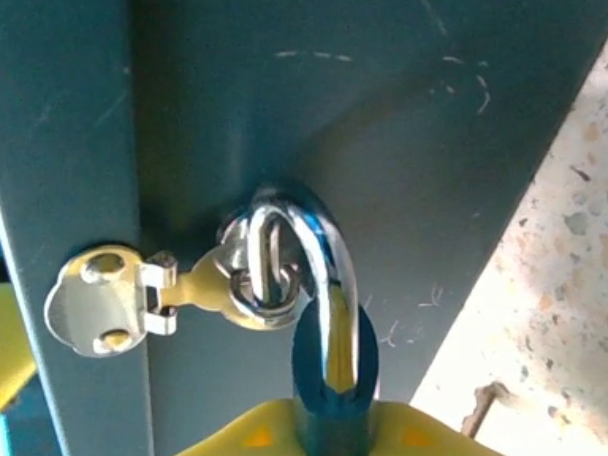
Judging from the image, how far is the padlock seen at x=330, y=301 from the box seen at x=301, y=16? Report lengths in m.
=> About 0.032 m apart.
What's the z-distance of the box seen at x=301, y=16 from the camera? Report lengths in m.
=> 0.067 m, roughly.
Range to the padlock seen at x=330, y=301? Report lengths in m.
=> It's about 0.073 m away.
Depth to the surface at x=312, y=16, please. Report lengths in m.
=> Approximately 0.067 m.
